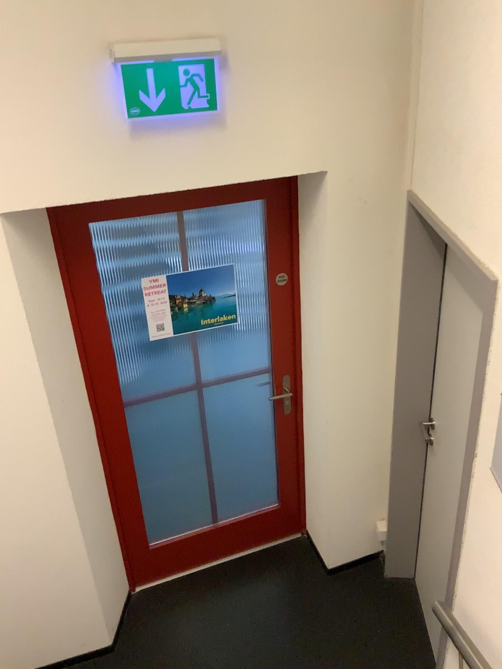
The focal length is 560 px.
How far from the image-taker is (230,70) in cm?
183

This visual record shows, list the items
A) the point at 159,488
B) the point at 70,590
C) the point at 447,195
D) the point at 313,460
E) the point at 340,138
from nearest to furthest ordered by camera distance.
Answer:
the point at 447,195 → the point at 340,138 → the point at 70,590 → the point at 313,460 → the point at 159,488

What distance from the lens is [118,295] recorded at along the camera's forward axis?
2.37 meters

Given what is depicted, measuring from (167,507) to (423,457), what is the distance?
149 cm

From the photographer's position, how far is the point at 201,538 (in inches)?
120

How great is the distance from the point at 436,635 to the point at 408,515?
743 mm

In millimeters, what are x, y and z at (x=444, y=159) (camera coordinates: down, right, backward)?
(-490, 568, -1626)

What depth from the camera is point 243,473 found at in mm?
3039

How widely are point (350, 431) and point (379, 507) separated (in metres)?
0.56

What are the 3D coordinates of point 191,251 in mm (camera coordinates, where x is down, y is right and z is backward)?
(-331, -256, -2414)

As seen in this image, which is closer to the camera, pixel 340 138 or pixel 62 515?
pixel 340 138

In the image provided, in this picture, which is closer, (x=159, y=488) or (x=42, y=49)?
(x=42, y=49)

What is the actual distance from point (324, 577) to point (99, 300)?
1.87m

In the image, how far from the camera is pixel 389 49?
1.99m

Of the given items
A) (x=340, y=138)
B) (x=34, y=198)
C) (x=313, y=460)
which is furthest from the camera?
(x=313, y=460)

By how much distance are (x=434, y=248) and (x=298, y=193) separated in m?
0.62

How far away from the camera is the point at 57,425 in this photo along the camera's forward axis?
6.95 ft

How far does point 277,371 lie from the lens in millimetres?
2799

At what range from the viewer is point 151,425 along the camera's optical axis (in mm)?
2688

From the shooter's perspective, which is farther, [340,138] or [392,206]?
[392,206]

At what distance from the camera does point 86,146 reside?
1.77 metres

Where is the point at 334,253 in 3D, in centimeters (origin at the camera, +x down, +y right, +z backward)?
(-30, 34, -224)

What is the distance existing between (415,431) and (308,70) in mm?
1600
